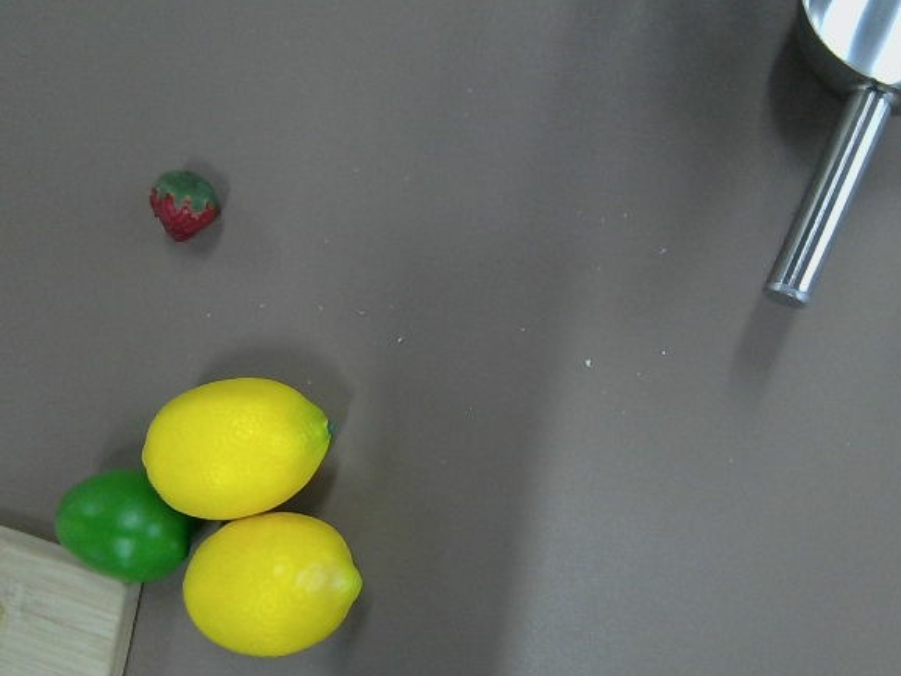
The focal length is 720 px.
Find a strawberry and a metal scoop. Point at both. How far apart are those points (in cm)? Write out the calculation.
Strawberry: at (181, 197), depth ≈ 35.9 cm
Metal scoop: at (900, 46), depth ≈ 31.2 cm
Gap across the image ≈ 33.6 cm
Depth gap = 35.9 − 31.2 = 4.7 cm
Straight-line distance = √(gap across the image² + depth gap²) = √(33.6² + 4.7²) = 33.9 cm
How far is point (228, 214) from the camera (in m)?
0.385
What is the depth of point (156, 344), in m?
0.393
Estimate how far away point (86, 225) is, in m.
0.398
